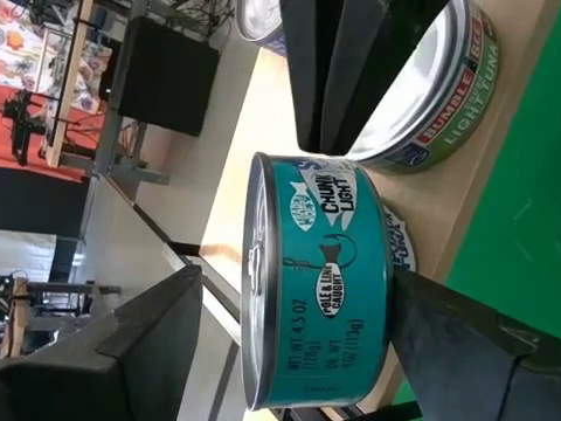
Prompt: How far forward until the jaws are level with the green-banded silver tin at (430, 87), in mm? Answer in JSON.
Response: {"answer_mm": 48}

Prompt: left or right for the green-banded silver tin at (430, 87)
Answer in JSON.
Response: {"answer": "right"}

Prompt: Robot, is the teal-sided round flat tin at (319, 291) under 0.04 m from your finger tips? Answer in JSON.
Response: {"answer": true}

